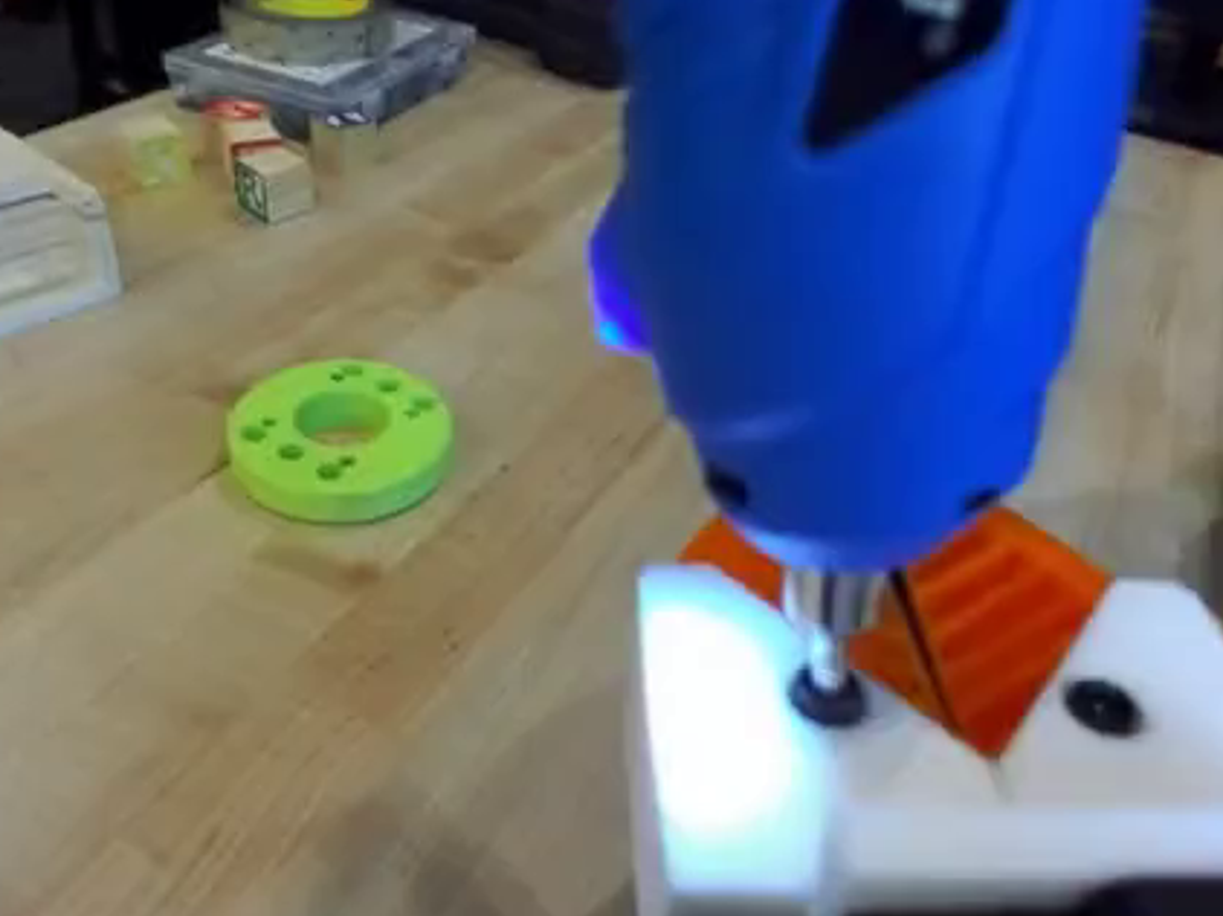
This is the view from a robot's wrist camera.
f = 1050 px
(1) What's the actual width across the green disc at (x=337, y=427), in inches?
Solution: 3.4
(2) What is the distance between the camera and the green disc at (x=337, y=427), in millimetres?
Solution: 439
